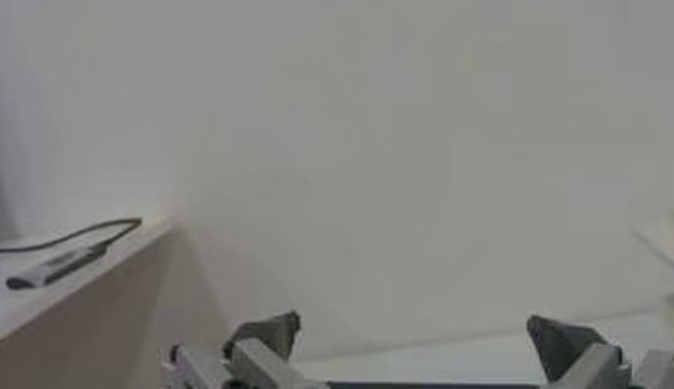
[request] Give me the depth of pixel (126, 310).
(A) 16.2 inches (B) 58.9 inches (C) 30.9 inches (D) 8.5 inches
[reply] C
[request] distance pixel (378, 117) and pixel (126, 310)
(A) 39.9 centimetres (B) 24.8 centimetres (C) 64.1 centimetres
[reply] A
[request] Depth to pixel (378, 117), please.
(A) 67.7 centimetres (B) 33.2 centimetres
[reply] A
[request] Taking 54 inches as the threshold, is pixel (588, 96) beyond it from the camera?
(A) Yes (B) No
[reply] B
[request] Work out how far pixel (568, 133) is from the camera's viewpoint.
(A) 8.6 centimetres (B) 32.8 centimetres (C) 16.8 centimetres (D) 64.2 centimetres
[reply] D
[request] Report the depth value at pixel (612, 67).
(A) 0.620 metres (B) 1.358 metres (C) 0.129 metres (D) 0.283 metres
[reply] A
